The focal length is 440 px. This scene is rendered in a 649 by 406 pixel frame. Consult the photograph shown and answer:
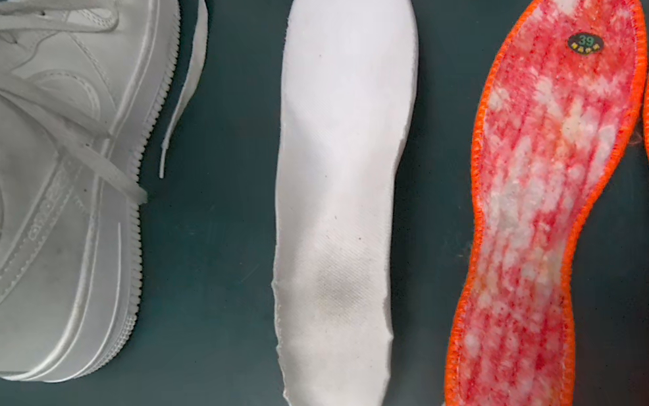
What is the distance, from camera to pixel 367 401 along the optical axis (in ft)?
0.668

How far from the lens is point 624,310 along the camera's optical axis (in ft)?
0.606

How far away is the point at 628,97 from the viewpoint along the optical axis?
0.207 metres

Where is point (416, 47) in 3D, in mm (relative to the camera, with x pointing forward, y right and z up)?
(248, 52, 78)

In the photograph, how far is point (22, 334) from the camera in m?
0.230

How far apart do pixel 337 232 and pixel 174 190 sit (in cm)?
12.9

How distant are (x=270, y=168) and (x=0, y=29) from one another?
146mm

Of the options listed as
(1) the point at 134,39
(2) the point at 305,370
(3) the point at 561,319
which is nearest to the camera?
(3) the point at 561,319

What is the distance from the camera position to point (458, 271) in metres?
0.219

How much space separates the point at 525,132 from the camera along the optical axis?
21.6 cm

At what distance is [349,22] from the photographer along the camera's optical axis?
0.886 feet

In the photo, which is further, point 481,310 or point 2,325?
point 2,325

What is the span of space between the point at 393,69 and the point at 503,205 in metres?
0.092

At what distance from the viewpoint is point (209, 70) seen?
32.8 centimetres

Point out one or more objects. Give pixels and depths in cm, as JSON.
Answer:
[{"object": "white insole", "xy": [343, 185], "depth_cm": 23.7}]

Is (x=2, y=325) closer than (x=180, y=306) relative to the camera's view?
Yes

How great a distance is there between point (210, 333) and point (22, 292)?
89mm

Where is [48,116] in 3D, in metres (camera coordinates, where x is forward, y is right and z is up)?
(0.245, -0.133, 0.038)
